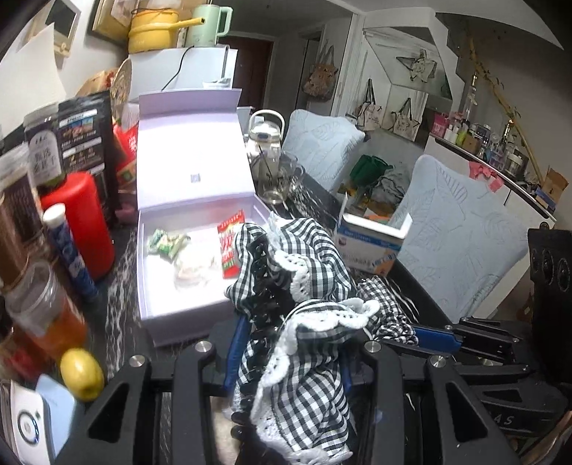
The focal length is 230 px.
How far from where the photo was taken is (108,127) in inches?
10.71

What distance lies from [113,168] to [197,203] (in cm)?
18.6

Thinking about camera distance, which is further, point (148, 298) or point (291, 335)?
point (148, 298)

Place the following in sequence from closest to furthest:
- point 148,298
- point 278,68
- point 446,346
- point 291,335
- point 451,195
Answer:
point 291,335 → point 446,346 → point 148,298 → point 451,195 → point 278,68

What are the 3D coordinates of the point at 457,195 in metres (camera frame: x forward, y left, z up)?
(0.528, -0.510, 0.119)

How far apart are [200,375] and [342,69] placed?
2213 millimetres

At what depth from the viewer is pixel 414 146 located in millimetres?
1871

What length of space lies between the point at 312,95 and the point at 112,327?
248.6 cm

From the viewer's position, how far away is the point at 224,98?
0.427 meters

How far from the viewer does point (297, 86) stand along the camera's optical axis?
2.743 meters

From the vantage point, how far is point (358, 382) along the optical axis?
0.060 meters

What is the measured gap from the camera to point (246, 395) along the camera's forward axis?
6.8 centimetres

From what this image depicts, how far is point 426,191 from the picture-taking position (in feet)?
1.949

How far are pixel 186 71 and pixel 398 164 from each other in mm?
2045

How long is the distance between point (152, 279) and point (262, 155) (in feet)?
1.093

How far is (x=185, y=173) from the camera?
0.378 metres

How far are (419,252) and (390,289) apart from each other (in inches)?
12.27

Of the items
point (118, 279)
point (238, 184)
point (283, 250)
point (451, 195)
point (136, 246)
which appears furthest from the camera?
point (451, 195)

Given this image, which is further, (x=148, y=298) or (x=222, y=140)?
(x=222, y=140)

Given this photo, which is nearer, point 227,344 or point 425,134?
point 227,344

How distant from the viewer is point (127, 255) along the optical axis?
318mm

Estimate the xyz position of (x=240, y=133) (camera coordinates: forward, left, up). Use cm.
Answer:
(45.1, 9.7, 21.4)

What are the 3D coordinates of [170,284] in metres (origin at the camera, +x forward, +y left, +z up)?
(0.288, 0.165, -0.073)
